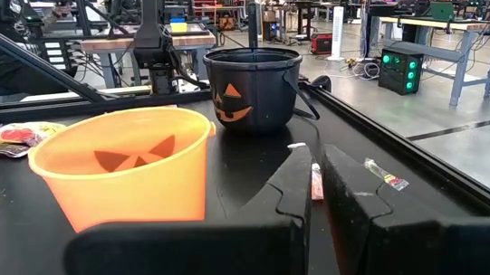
How far sideways, vertically and forward or back is the orange cup from the tool tip (millimeters)?
131 millimetres to the left, then 73 millimetres down, then 84 millimetres forward.
